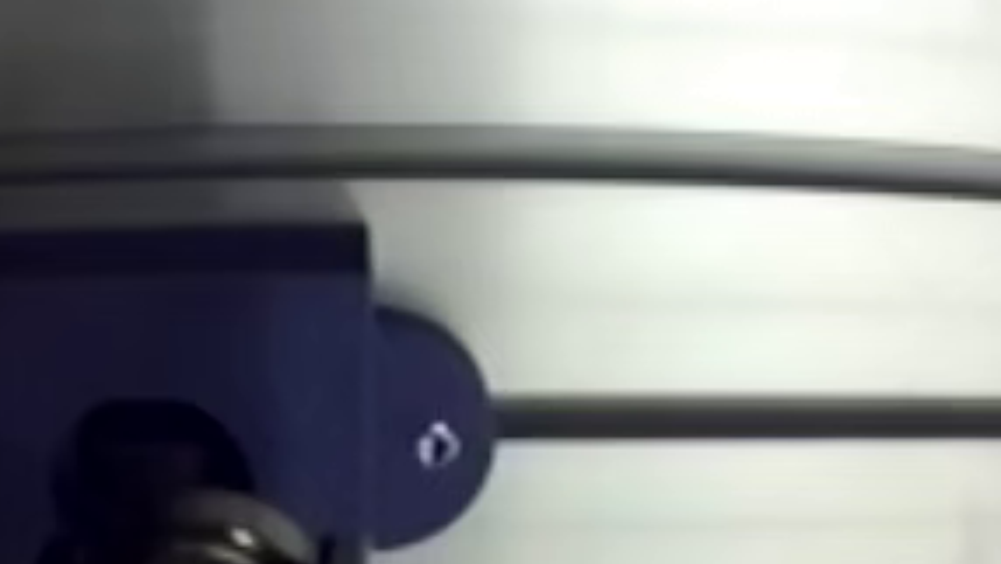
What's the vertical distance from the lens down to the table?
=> It's 22.0 cm up.
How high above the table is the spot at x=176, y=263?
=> It's 1.8 cm up.
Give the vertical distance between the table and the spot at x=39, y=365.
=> Its height is 2.5 cm.
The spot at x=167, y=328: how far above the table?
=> It's 2.4 cm up.
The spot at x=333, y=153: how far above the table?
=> Its height is 0.0 cm.
